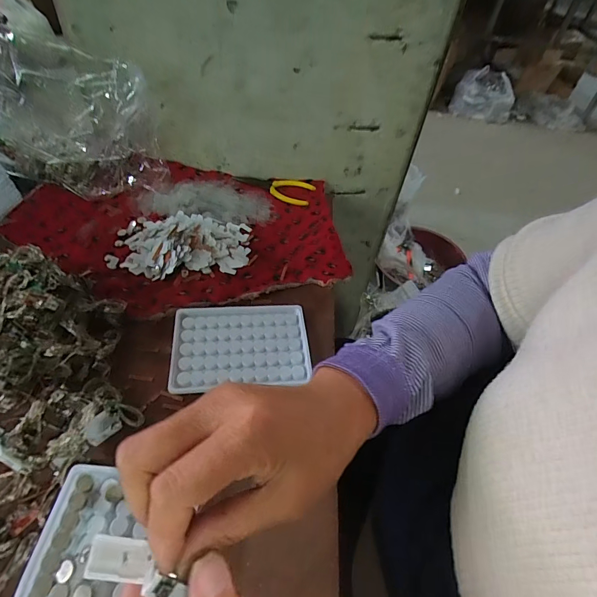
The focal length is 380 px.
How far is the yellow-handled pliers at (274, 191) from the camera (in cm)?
56.2
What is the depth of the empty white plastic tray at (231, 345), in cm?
37.8
